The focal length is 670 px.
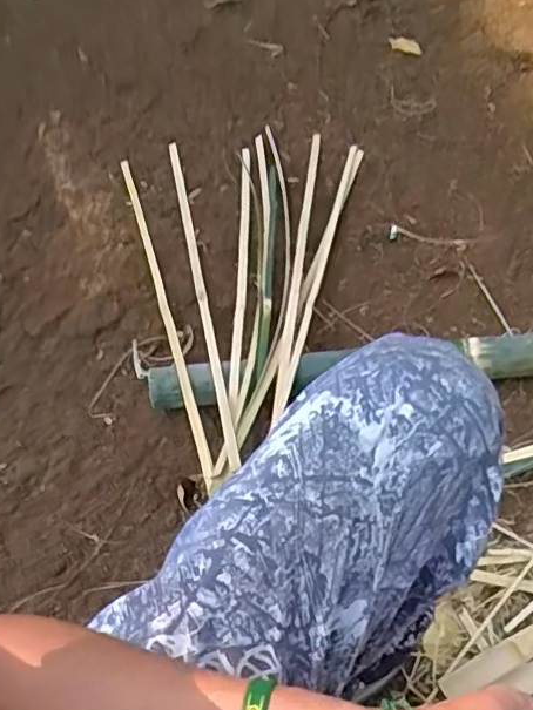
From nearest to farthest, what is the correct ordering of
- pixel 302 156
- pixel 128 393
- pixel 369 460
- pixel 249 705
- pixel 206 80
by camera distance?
pixel 249 705
pixel 369 460
pixel 128 393
pixel 302 156
pixel 206 80

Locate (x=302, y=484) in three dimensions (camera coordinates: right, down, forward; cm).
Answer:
(2.1, 7.5, 37.9)

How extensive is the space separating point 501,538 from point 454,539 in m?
0.419

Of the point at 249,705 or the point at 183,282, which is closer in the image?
the point at 249,705

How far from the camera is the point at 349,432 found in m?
0.375

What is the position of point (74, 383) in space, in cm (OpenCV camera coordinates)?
(-27.6, 4.4, 97.8)

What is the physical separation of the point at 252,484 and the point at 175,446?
493mm

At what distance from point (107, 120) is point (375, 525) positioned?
115.3cm

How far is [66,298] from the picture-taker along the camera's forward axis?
1.070 m

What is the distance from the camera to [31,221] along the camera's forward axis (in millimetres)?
1211

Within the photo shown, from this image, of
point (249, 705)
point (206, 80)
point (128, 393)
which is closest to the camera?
point (249, 705)

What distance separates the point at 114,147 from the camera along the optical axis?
4.207 feet

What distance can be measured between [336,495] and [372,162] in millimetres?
906

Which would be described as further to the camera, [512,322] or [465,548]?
[512,322]

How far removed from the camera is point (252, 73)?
1.330 m

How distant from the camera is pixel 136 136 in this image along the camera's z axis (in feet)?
4.194

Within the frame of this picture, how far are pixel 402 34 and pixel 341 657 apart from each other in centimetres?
127.2

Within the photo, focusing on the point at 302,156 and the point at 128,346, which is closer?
the point at 128,346

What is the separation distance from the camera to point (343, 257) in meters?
1.063

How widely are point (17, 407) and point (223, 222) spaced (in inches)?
16.92

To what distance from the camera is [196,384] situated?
0.876 m

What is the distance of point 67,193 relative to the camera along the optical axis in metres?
1.214

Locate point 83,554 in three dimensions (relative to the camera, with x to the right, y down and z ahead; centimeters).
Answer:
(-22.8, 24.9, 81.3)
